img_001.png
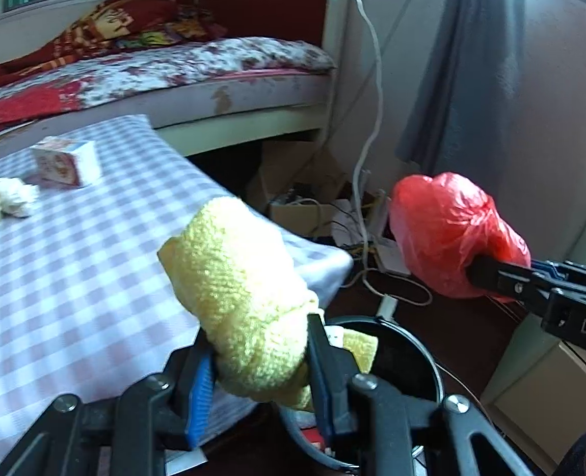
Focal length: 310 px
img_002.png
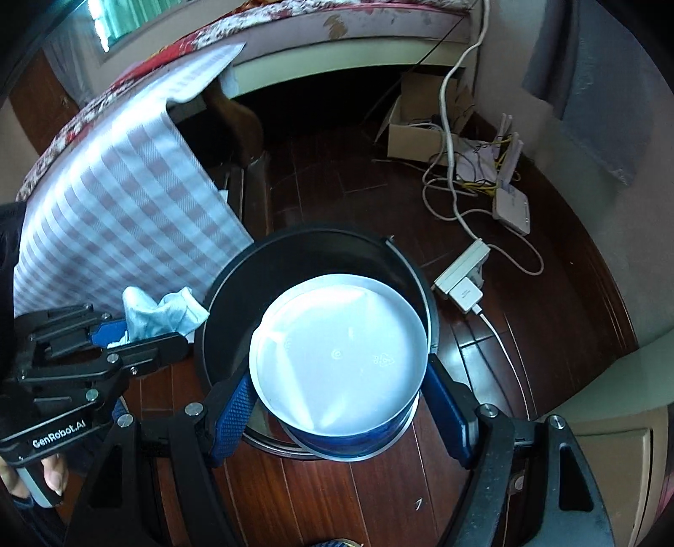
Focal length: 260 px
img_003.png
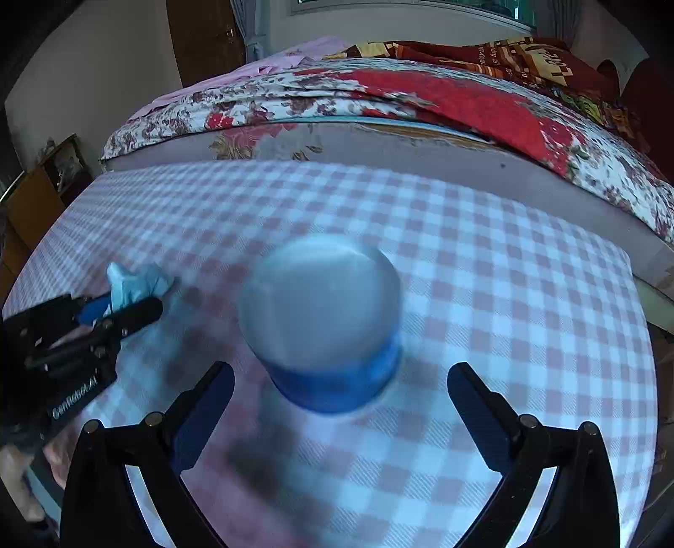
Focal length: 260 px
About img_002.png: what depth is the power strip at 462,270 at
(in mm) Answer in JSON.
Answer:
{"value_mm": 430}
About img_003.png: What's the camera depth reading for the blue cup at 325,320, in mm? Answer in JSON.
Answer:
{"value_mm": 100}
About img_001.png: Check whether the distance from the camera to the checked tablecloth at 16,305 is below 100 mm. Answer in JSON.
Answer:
{"value": false}
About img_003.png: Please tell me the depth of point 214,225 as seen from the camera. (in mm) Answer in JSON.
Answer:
{"value_mm": 222}
